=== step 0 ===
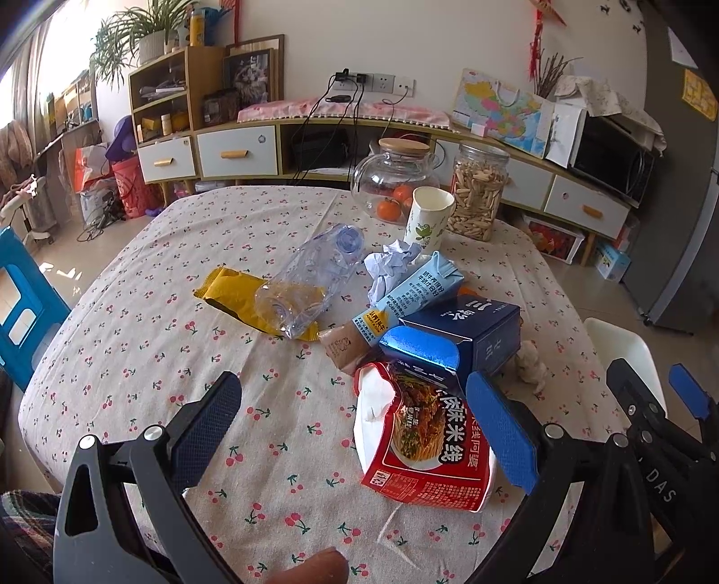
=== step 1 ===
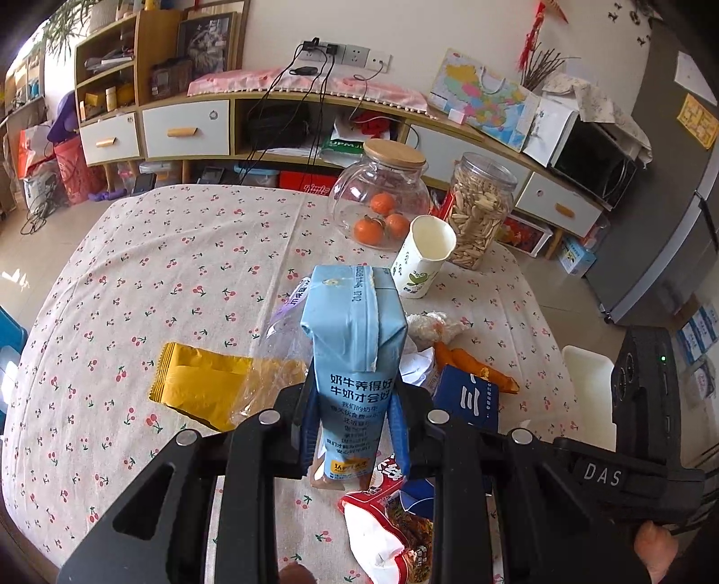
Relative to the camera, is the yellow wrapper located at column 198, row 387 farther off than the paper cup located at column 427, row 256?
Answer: No.
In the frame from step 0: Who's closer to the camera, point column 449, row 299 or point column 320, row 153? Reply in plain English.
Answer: Point column 449, row 299 is the nearer one.
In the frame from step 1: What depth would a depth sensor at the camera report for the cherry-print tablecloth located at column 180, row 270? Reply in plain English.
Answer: Approximately 11 inches.
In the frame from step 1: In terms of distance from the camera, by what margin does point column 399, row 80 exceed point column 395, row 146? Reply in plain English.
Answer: Point column 399, row 80 sits 18 inches further back.
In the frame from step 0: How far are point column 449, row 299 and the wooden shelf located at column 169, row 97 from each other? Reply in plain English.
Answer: 51 inches or so.
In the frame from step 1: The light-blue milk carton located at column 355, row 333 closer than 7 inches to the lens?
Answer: Yes.
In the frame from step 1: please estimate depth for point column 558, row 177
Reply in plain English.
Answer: About 31 inches.
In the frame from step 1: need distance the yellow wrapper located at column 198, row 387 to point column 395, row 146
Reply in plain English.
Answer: Estimated: 14 inches.
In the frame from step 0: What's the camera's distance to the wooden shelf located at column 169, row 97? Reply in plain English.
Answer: Depth: 29 inches.
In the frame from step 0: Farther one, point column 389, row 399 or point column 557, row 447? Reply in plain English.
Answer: Point column 389, row 399 is farther.
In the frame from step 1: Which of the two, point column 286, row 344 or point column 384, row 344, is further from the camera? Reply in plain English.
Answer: The more distant is point column 286, row 344.
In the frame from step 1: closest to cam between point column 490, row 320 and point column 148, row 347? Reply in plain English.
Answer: Point column 148, row 347 is closer to the camera.
